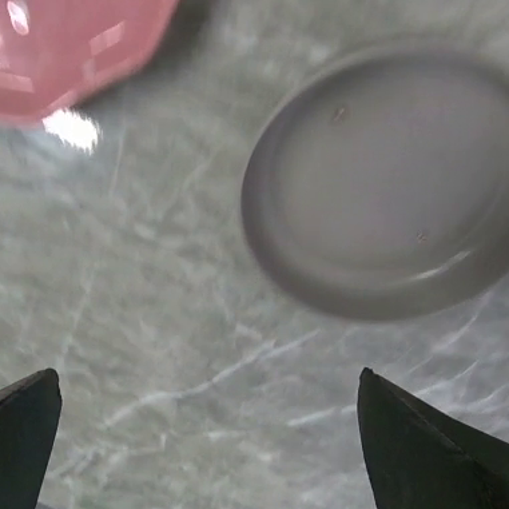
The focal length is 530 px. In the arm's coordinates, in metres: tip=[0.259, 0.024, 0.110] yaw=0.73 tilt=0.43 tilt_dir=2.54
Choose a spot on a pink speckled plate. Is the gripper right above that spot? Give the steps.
Pink speckled plate: pixel (2, 60)
Spot straight below the gripper: (238, 261)
Offset right in the picture: about -0.091 m
Offset up in the picture: about 0.084 m
Picture right, in the arm's axes = (cos(yaw), sin(yaw)) = (cos(0.73), sin(0.73)) = (0.745, 0.667)
Picture up, in the arm's axes = (-sin(yaw), cos(yaw)) = (-0.667, 0.745)
Move = offset right * picture right + offset up * picture up = -0.091 * (0.745, 0.667) + 0.084 * (-0.667, 0.745) = (-0.124, 0.002) m
Goal = tip + move = (0.259, 0.024) + (-0.124, 0.002) = (0.135, 0.026) m
Distance to move = sqrt((-0.124)^2 + 0.002^2) = 0.124 m
Lined up (within 0.02 m)? 0.124 >= 0.02, so no
